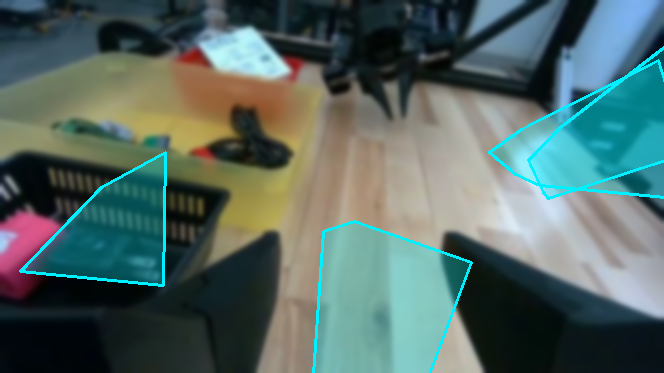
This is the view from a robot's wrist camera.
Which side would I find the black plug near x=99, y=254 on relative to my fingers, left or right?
left
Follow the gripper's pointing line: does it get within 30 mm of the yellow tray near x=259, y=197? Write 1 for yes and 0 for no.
0
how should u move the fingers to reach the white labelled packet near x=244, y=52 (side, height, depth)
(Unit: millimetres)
left: 135; up: 76; forward: 401
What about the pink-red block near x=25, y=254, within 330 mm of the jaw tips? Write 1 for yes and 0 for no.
1
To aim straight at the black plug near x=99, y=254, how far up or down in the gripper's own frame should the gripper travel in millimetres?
down: 50
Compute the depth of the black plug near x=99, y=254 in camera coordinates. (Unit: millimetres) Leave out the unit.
201
